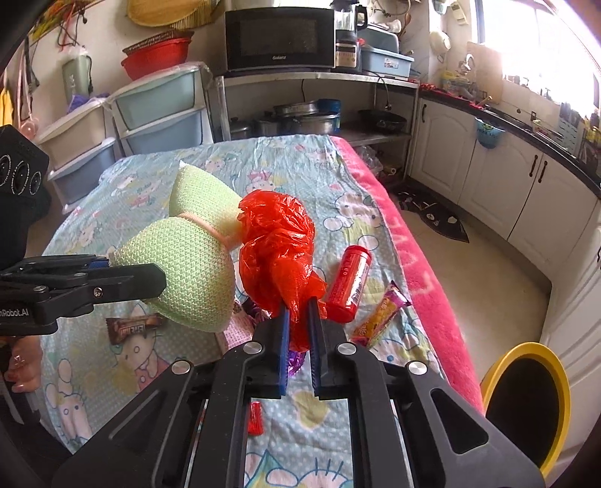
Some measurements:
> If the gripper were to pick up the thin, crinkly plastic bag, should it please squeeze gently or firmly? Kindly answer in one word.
Gently
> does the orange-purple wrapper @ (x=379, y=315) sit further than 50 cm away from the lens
no
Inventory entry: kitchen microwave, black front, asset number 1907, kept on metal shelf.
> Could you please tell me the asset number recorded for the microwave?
Asset number 1907
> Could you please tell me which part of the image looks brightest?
The window at the upper right is the brightest area, with strong light washing out the view.
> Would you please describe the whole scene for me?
A robot's grippers reach over a bed or table covered with a patterned blue cloth, where a soft green item, a plastic bag, a can and several wrappers lie. Behind it are plastic drawers and a metal shelf holding a microwave and pots. White cabinets with a dark countertop run along the right side, below a bright window.
